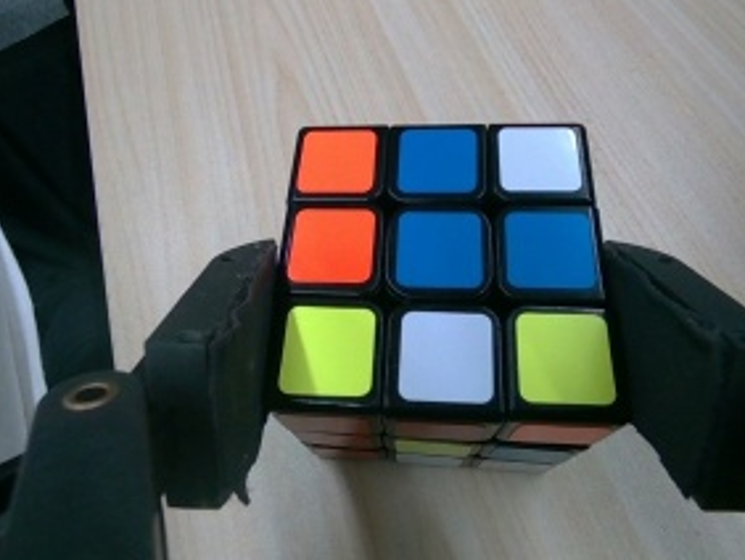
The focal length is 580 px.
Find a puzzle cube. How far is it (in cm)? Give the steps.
Pixel: (442, 273)
Endpoints: (278, 297), (603, 297)
Apparent size = 603 - 278 = 325 px
Physical size: about 4.7 cm
Depth = focal length * physical size / apparent size = 580 * 4.7 / 325 = 8.4 cm
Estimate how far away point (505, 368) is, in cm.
7.7
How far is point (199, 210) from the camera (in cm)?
17.4
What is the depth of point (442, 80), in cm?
19.2
